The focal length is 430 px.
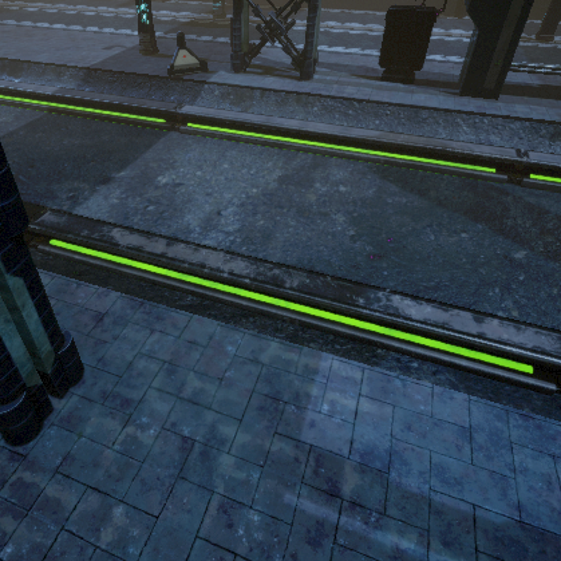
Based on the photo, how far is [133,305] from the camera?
21.1 feet

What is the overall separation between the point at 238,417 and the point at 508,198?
9.41 m

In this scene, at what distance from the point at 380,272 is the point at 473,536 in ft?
16.7

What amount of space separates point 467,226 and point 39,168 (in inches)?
451

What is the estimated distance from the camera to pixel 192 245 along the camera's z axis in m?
8.12

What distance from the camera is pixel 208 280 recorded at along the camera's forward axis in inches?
320

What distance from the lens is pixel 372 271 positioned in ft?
29.5

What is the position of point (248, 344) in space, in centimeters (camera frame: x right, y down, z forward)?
(-47, 86, 606)

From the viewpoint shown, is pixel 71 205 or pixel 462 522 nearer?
pixel 462 522

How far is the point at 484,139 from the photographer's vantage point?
12.8 meters

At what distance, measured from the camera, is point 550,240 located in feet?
33.1

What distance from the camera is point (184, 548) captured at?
4.29m

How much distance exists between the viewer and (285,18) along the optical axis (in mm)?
14197

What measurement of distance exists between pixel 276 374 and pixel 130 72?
13.8 metres

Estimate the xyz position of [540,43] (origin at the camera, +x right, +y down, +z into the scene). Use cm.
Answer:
(1127, -1046, 1898)

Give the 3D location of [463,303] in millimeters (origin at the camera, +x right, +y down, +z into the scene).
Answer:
(3362, 358, 8498)

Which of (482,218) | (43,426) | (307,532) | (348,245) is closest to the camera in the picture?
(307,532)

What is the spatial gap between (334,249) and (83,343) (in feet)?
18.1

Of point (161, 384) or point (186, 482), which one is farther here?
point (161, 384)

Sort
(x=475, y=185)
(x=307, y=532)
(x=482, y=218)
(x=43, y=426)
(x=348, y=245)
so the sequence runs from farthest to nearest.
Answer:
(x=475, y=185)
(x=482, y=218)
(x=348, y=245)
(x=43, y=426)
(x=307, y=532)

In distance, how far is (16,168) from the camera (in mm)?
11352

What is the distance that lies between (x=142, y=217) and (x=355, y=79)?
30.9 feet

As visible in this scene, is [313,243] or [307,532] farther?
[313,243]
